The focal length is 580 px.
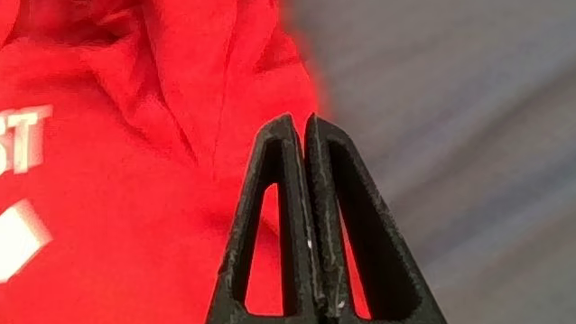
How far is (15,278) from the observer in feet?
0.75

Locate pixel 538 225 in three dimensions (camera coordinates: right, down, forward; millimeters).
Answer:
(91, 23, 218)

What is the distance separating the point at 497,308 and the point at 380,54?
10.5 cm

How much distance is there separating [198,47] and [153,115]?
0.112 ft

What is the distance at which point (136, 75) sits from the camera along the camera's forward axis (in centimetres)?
22.4

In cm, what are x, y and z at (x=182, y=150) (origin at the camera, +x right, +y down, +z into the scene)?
(-4.1, -0.5, 22.3)

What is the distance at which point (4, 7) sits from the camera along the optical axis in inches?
8.72

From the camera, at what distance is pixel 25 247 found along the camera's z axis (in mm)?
229

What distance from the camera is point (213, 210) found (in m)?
0.23

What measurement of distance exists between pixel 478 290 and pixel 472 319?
0.035 feet

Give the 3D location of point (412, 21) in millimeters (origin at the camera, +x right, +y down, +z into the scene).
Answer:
(49, -56, 233)

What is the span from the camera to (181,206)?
22.7cm

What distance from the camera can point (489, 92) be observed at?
225 millimetres

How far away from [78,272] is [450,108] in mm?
159

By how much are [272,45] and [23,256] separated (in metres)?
0.13

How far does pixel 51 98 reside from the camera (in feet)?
0.77

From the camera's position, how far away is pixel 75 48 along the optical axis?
9.04 inches
